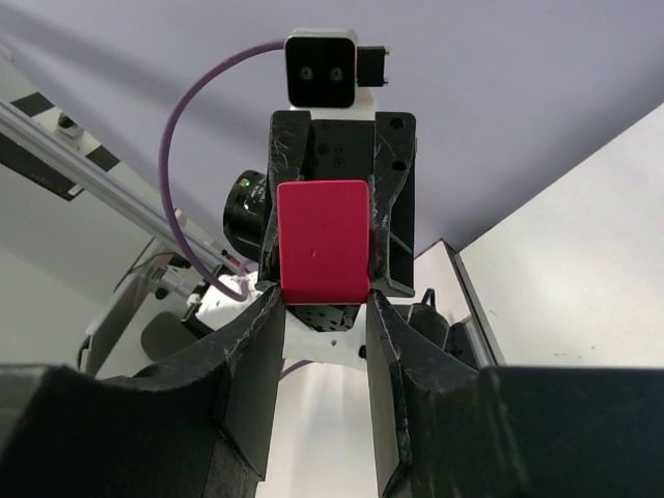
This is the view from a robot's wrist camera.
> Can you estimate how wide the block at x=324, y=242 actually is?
30 mm
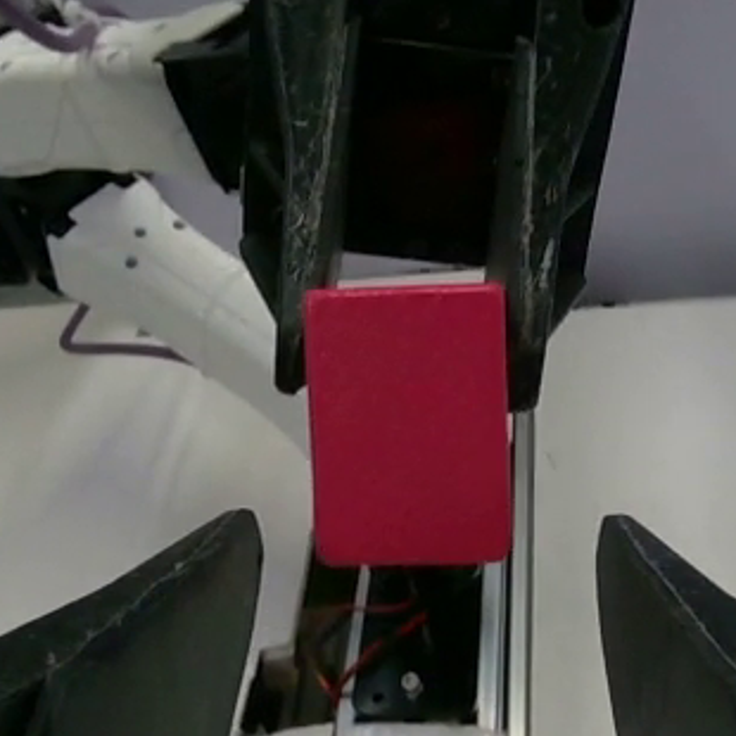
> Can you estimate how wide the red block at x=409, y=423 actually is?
31 mm
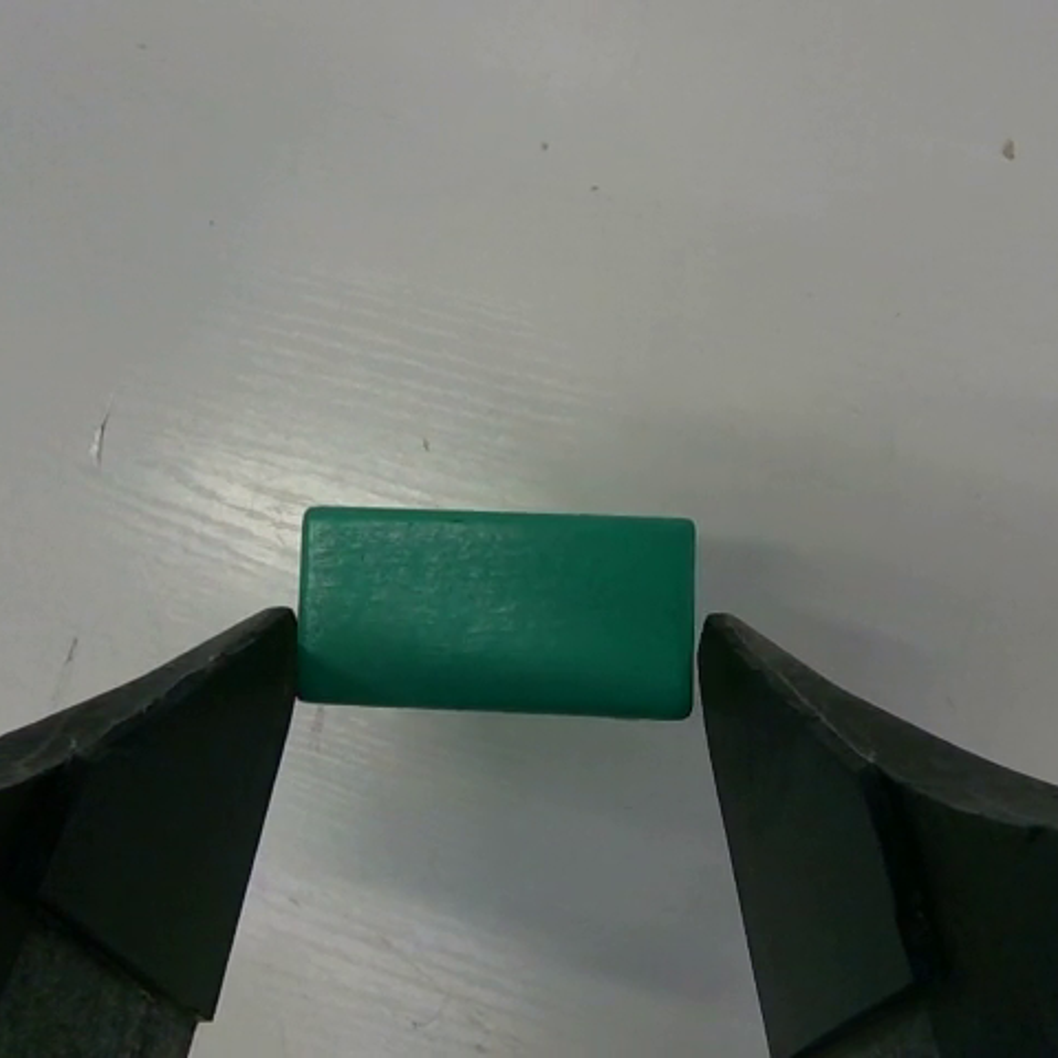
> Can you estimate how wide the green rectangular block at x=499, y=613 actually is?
29 mm
